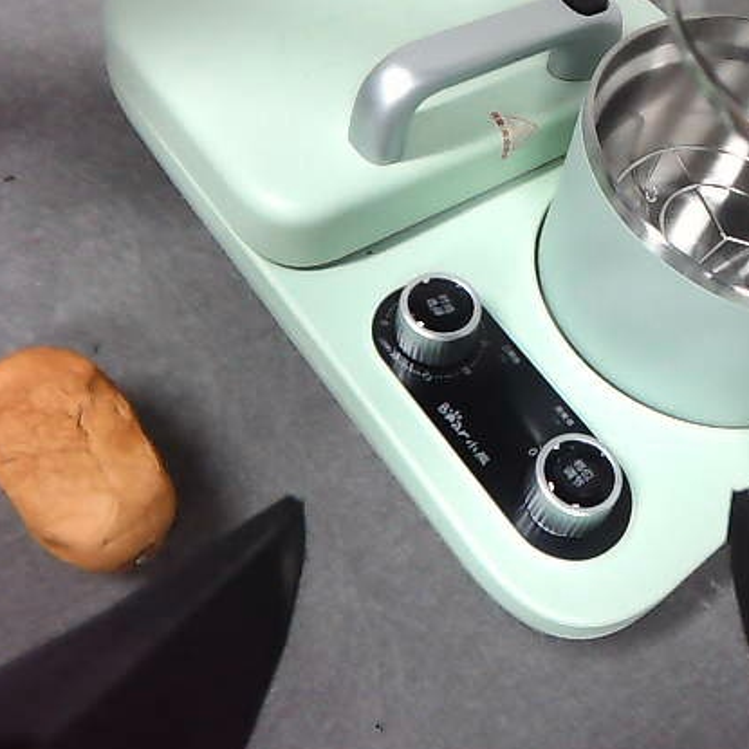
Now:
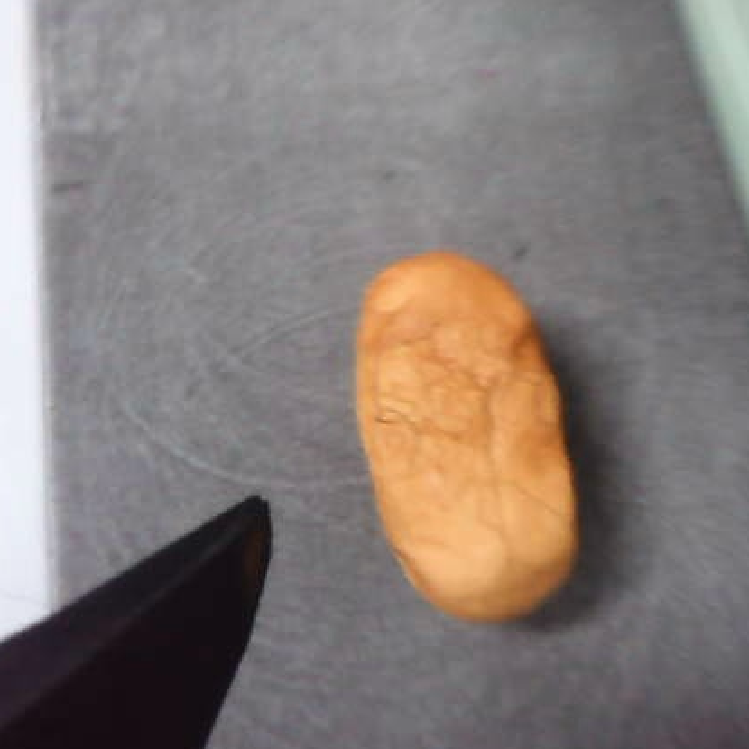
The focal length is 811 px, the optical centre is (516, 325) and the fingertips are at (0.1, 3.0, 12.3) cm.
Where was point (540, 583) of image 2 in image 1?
[151, 513]
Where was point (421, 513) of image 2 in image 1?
[53, 503]
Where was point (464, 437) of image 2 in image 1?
[68, 448]
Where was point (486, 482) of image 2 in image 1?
[92, 467]
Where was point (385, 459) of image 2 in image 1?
[16, 483]
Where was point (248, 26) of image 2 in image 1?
out of view
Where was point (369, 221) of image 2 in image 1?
out of view
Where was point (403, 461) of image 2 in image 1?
[29, 478]
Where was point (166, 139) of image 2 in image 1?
out of view
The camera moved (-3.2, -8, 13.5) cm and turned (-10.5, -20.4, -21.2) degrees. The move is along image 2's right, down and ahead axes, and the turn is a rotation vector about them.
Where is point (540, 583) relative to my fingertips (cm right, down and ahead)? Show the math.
Same point in image 1: (151, 513)
Lens distortion: small
Corrected for the turn = (151, 513) rotated by (10.5, 20.4, 21.2) degrees = (447, 274)
Parallax in y = 274 - 583 = -309 px
Pixels from centre = 274 - 325 = -51 px
Depth = (focal length * move down - pixels from centre * move ahead) / parallax = (811 * (-8) - (-51) * 13.5) / (-309) = (-6488 - (-688.5)) / (-309) = -5799.5 / (-309) = 18.8 cm
Right of the camera = (x - centre x) * depth / focal length = (540 - 516) * 18.8 / 811 = 0.6 cm
Down from the camera = (y - centre y) * depth / focal length = (583 - 325) * 18.8 / 811 = 6.0 cm
From the fingertips = (right, down, depth) - fingertips = (0.6, 6.0, 18.8) - (0.1, 3.0, 12.3) = (0.5, 3.0, 6.5) cm
Is that point where the fingertips would close? no
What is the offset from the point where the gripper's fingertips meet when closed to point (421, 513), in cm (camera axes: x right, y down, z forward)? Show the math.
Same point in image 1: (53, 503)
Lens distortion: small
Corrected for the turn = (53, 503) rotated by (10.5, 20.4, 21.2) degrees = (378, 235)
Parallax in y = 235 - 513 = -278 px
Pixels from centre = 235 - 325 = -90 px
Depth = (focal length * move down - pixels from centre * move ahead) / parallax = (811 * (-8) - (-90) * 13.5) / (-278) = (-6488 - (-1215)) / (-278) = -5273 / (-278) = 19.0 cm
Right of the camera = (x - centre x) * depth / focal length = (421 - 516) * 19.0 / 811 = -2.2 cm
Down from the camera = (y - centre y) * depth / focal length = (513 - 325) * 19.0 / 811 = 4.4 cm
From the fingertips = (right, down, depth) - fingertips = (-2.2, 4.4, 19.0) - (0.1, 3.0, 12.3) = (-2.3, 1.4, 6.7) cm
Is that point where the fingertips would close? no
